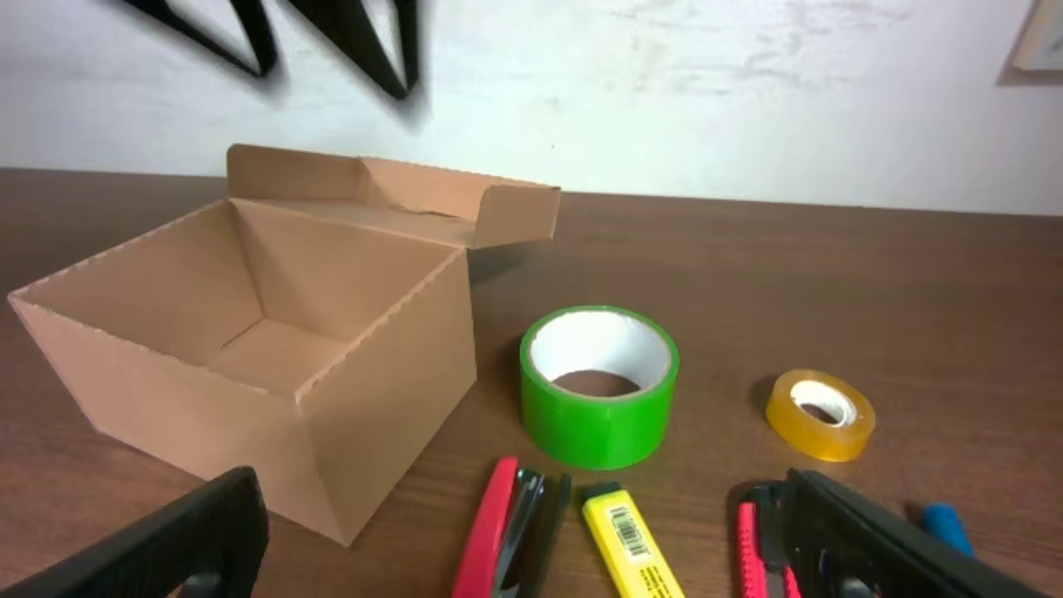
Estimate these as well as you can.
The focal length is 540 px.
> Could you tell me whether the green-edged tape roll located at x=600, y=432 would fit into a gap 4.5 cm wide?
No.
